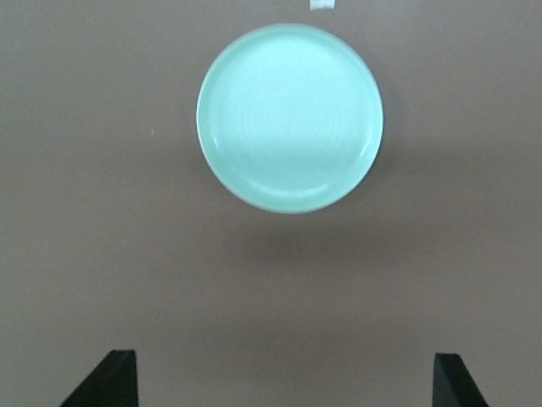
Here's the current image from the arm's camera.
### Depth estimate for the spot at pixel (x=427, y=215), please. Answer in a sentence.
The spot at pixel (x=427, y=215) appears at a camera distance of 0.522 meters.

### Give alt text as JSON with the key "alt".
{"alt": "A round mint-green plate on a plain grey-brown surface, with two dark gripper fingers at the bottom edge."}

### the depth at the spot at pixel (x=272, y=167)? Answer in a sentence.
The spot at pixel (x=272, y=167) lies at roughly 0.525 meters from the camera.

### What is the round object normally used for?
It is normally used for serving or eating food.

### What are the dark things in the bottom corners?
Gripper fingers

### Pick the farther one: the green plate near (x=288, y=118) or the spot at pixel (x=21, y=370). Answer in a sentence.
For the green plate near (x=288, y=118) versus the spot at pixel (x=21, y=370), the deeper object is the spot at pixel (x=21, y=370).

